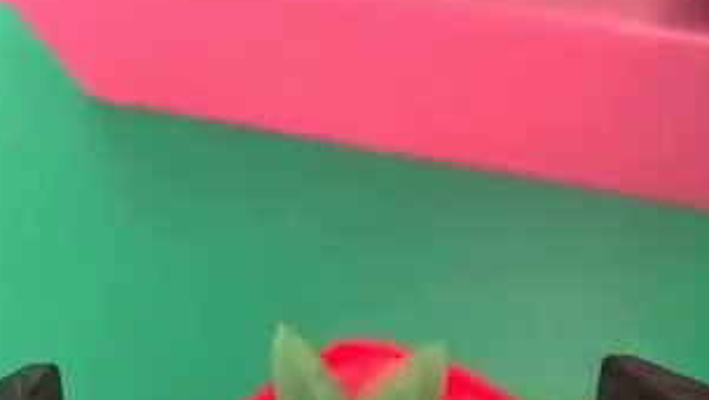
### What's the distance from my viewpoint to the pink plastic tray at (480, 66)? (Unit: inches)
About 6.3 in.

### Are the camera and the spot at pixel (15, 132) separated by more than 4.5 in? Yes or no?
Yes.

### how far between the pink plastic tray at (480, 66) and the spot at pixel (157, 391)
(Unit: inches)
About 4.1 in.

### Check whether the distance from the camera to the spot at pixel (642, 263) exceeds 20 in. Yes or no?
No.

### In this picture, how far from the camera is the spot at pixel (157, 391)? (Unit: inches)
About 7.1 in.

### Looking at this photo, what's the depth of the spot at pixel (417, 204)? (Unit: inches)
About 8.1 in.

